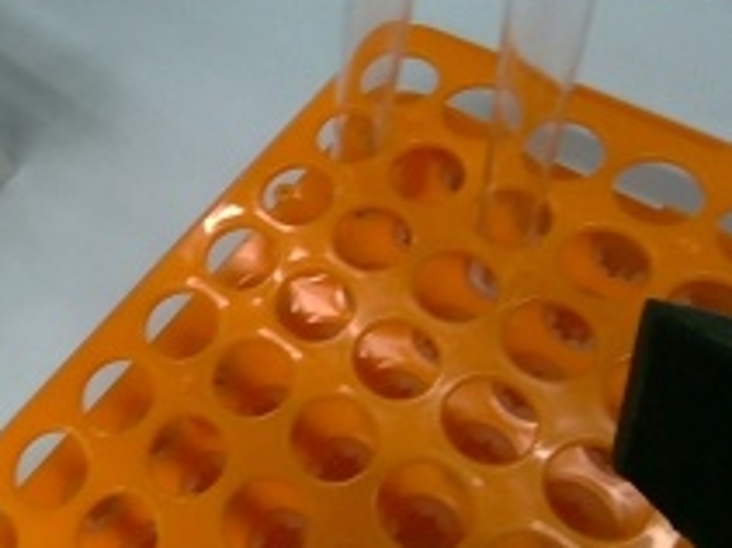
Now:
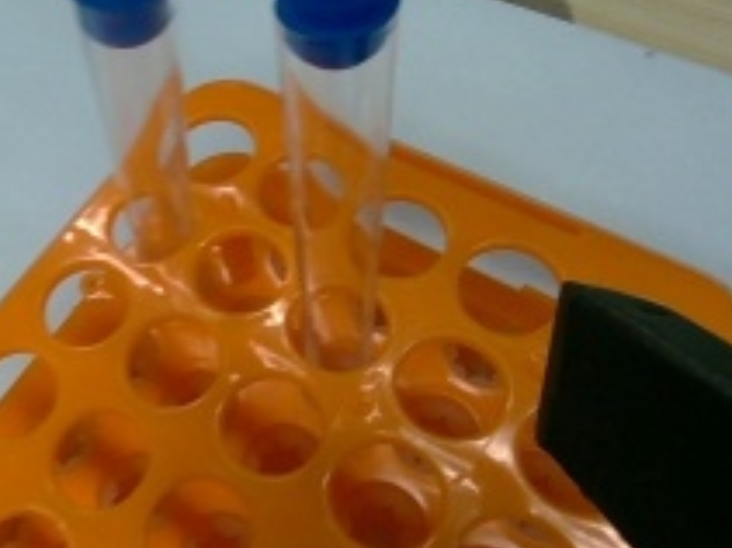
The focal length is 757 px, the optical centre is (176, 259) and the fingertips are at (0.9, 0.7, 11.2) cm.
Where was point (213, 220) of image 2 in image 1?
[405, 133]
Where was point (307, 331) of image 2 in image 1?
[478, 224]
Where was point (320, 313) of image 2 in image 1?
[494, 207]
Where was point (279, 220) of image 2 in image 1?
[462, 134]
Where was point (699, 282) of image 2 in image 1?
out of view
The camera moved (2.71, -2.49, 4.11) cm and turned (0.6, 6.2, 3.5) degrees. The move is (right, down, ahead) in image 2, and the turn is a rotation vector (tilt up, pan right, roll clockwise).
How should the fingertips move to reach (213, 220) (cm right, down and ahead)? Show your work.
Same point in image 1: (405, 133)
Lens distortion: small
With the camera's turn undone = (405, 133) rotated by (-0.6, -6.2, -3.5) degrees = (310, 133)
Parallax in x = 310 − 213 = 97 px
Pixels from centre = 310 − 176 = 134 px
Depth = (focal length × move right − pixels from centre × move ahead) / parallax = (757 × 2.71 − 134 × 4.11) / 97 = (2051.47 − 550.74) / 97 = 1500.73 / 97 = 15.5 cm
Right of the camera = (x − centre x) × depth / focal length = (213 − 176) × 15.5 / 757 = 0.8 cm
Down from the camera = (y − centre y) × depth / focal length = (220 − 259) × 15.5 / 757 = -0.8 cm
Offset = (right, down, depth) − fingertips = (0.8, -0.8, 15.5) − (0.9, 0.7, 11.2) = (-0.1, -1.5, 4.3) cm
Between the fingers? no
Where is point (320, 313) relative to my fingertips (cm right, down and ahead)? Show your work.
Same point in image 1: (494, 207)
Lens distortion: small
With the camera's turn undone = (494, 207) rotated by (-0.6, -6.2, -3.5) degrees = (398, 201)
Parallax in y = 201 − 313 = -112 px
Pixels from centre = 201 − 259 = -58 px
Depth = (focal length × move down − pixels from centre × move ahead) / parallax = (757 × (-2.49) − (-58) × 4.11) / (-112) = (-1884.93 − (-238.38)) / (-112) = -1646.55 / (-112) = 14.7 cm
Right of the camera = (x − centre x) × depth / focal length = (320 − 176) × 14.7 / 757 = 2.8 cm
Down from the camera = (y − centre y) × depth / focal length = (313 − 259) × 14.7 / 757 = 1.0 cm
Offset = (right, down, depth) − fingertips = (2.8, 1.0, 14.7) − (0.9, 0.7, 11.2) = (1.9, 0.3, 3.5) cm
Between the fingers? no
